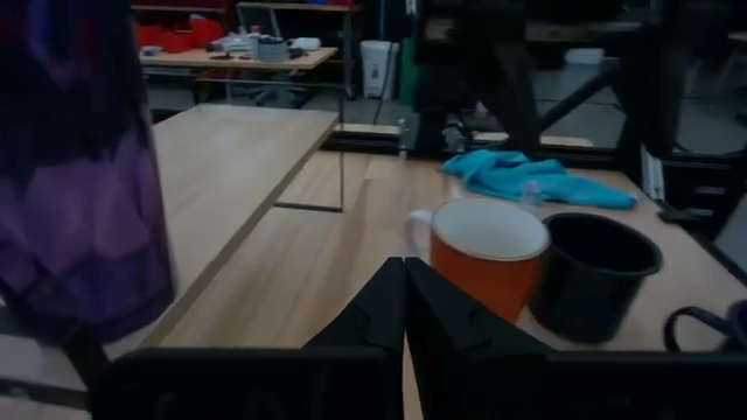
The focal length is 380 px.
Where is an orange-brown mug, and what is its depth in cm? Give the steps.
Position in the image: (484, 252)
Edges: (435, 211), (537, 279)
Apparent size = √((537 − 435)² + (279 − 211)²) = 123 px
Actual size ≈ 9.7 cm
Distance = focal length × actual size / apparent size = 380 × 9.7 / 123 = 30.0 cm
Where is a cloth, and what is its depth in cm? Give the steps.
Position in the image: (526, 176)
Edges: (443, 170), (601, 183)
Apparent size = √((601 − 443)² + (183 − 170)²) = 159 px
Actual size ≈ 27.2 cm
Distance = focal length × actual size / apparent size = 380 × 27.2 / 159 = 65.0 cm
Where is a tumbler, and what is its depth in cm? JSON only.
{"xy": [76, 175], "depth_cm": 13.2}
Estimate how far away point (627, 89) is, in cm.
22.6
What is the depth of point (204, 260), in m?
0.217
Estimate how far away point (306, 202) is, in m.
0.590
